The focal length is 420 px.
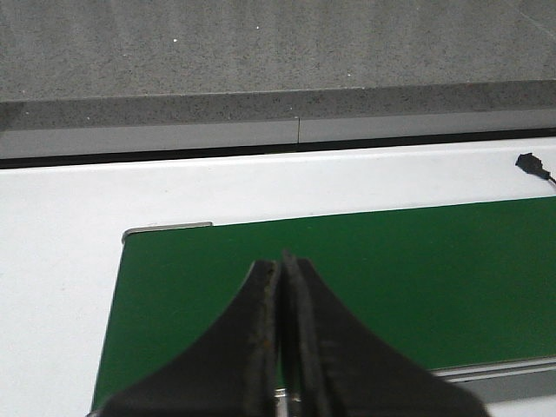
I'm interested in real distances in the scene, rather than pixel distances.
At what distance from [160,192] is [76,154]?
13.6cm

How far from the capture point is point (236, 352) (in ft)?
0.233

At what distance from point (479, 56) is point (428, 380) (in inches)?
23.67

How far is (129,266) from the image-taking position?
35.5 cm

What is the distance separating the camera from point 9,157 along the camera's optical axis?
0.555 metres

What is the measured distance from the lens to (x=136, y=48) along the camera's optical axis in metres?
0.600

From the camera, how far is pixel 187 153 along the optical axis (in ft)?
1.884

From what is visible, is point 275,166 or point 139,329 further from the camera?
point 275,166

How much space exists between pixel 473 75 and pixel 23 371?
0.569m

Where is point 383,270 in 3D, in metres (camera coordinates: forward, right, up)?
(0.350, 0.086, -0.067)

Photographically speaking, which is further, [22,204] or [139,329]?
[22,204]

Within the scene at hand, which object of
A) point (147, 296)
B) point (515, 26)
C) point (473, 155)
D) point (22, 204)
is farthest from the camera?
point (515, 26)

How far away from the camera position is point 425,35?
629 millimetres

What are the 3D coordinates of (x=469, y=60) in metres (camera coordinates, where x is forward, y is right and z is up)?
(0.563, 0.250, 0.169)

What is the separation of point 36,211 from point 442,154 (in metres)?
0.509

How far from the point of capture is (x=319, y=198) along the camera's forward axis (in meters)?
0.512

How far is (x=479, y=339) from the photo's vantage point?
30.4 cm
